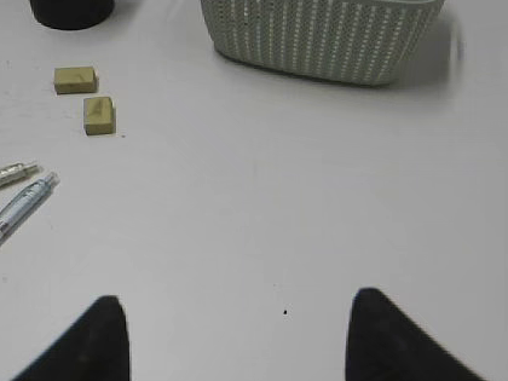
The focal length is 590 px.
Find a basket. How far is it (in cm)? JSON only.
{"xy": [322, 17], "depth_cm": 45.4}
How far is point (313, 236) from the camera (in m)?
0.411
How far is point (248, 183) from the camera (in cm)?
44.0
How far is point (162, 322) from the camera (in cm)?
36.9
